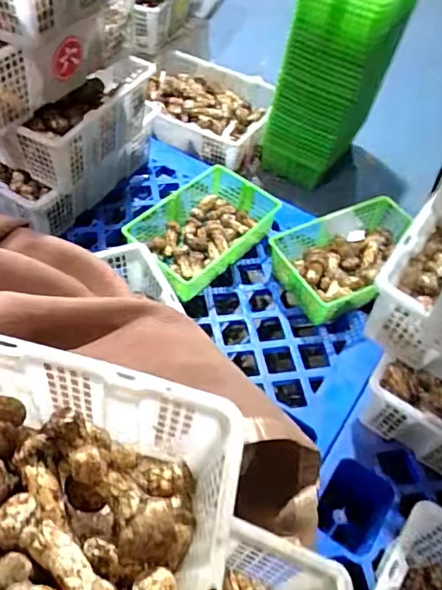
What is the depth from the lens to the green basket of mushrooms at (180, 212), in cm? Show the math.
Edges: (175, 293), (281, 202)
True span across the view ≈ 33.7 cm
Span in the image = √((281 - 175)² + (293 - 202)²) = 140 px
Focal length ≈ 500 px
Distance from the camera = focal length × true span / span in the image = 500 × 33.7 / 140 = 120.4 cm
